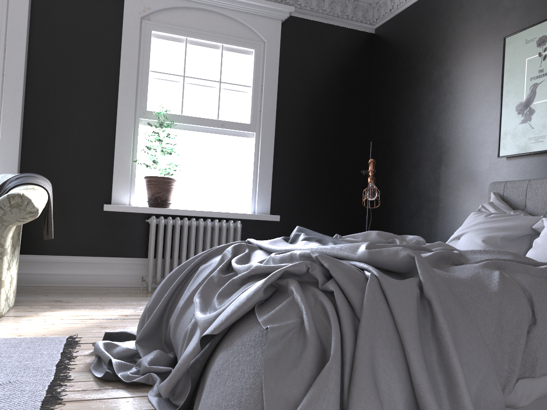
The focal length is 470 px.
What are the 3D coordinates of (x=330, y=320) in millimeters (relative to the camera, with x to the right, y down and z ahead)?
(186, 346, 1551)

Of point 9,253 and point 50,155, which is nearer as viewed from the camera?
point 9,253

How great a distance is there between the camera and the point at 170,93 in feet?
17.8

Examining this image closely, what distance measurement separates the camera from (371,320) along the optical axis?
5.13ft

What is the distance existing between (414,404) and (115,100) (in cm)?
480

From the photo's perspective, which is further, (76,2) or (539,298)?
(76,2)

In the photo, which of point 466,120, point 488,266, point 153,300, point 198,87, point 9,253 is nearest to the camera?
point 488,266

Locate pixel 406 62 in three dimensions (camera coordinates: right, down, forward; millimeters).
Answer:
(1595, -1831, 5692)

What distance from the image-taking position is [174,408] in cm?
205

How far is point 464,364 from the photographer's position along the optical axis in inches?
65.6

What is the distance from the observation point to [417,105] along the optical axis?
5.43 m

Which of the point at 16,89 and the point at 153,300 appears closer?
the point at 153,300

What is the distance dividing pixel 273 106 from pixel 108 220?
2.37 m

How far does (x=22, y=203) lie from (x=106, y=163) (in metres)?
1.85

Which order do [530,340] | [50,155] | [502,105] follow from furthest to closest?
1. [50,155]
2. [502,105]
3. [530,340]

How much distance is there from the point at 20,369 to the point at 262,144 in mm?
3891

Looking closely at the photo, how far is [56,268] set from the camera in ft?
16.8

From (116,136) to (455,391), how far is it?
455 cm

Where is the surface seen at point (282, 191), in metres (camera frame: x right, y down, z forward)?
(0.11, -0.29, 6.00)

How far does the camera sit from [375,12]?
6.31 m

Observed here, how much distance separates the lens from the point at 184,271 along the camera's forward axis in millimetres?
2866

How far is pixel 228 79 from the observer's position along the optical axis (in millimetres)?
5669

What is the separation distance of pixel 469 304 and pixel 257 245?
1332mm
